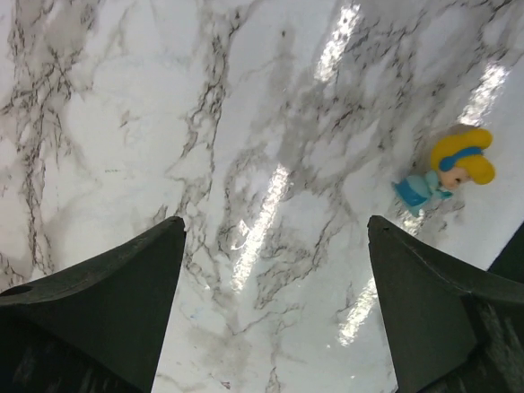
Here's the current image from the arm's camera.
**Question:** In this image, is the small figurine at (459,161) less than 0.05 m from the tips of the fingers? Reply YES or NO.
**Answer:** NO

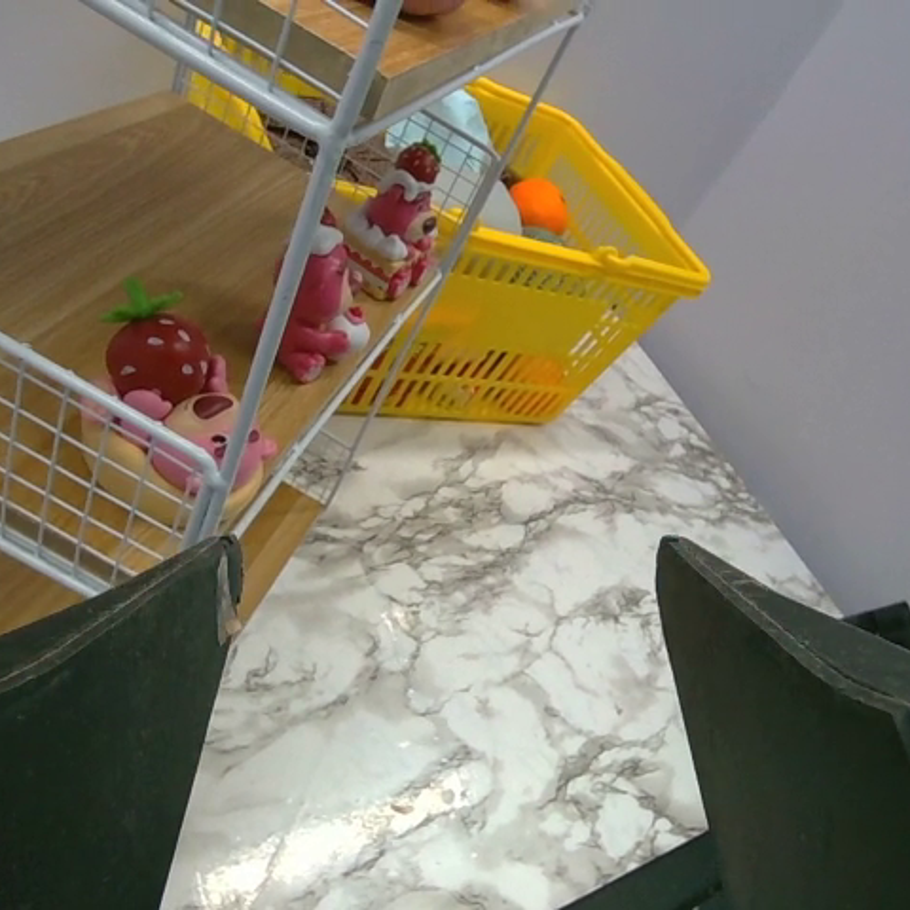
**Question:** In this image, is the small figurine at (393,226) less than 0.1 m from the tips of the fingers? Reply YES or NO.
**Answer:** NO

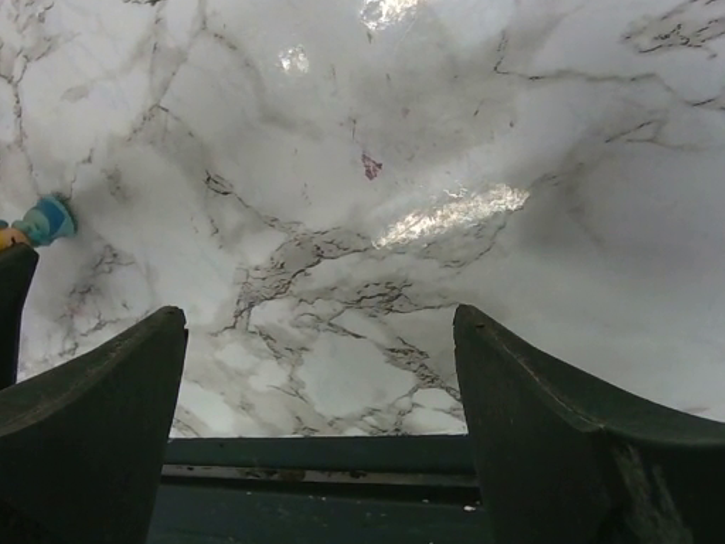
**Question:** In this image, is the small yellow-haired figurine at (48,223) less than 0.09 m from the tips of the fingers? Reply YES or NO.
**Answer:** NO

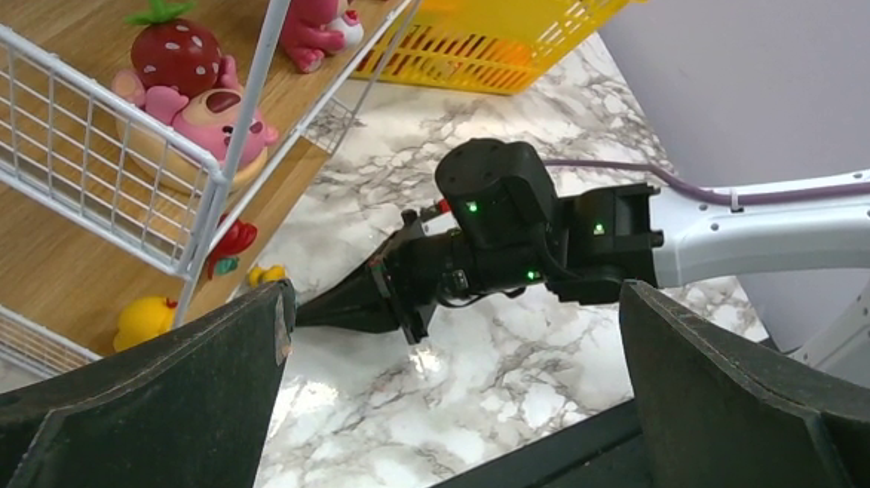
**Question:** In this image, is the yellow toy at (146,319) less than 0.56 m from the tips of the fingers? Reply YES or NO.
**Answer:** YES

